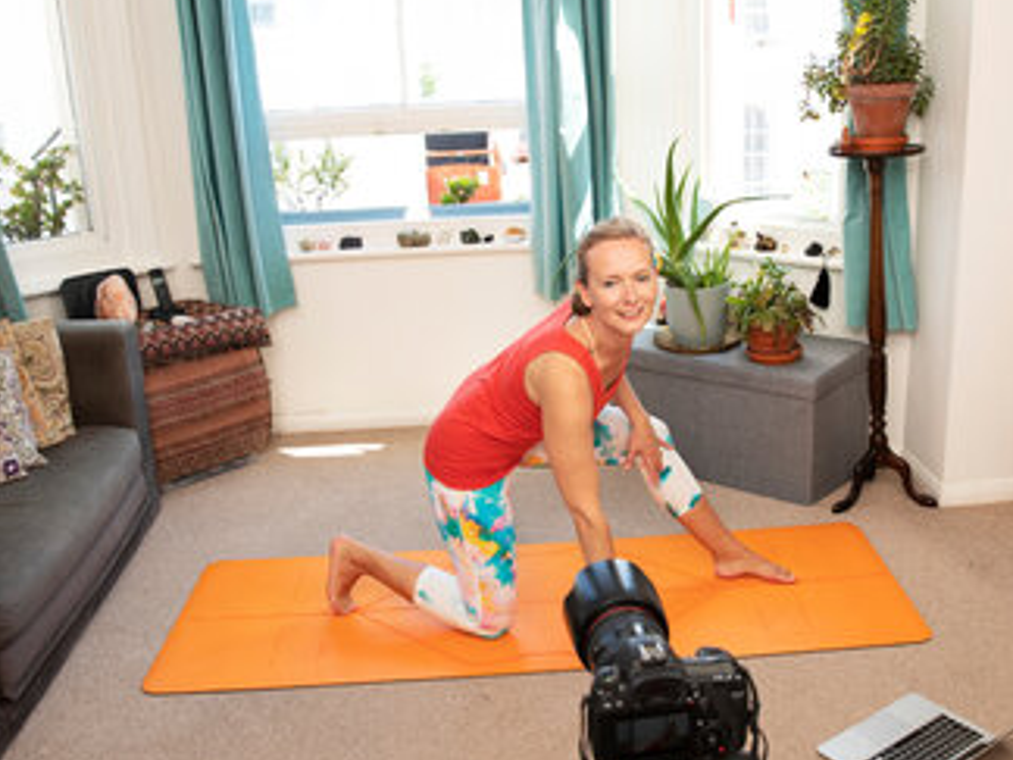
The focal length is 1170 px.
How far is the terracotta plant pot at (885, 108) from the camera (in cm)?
324.2
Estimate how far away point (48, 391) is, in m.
3.279
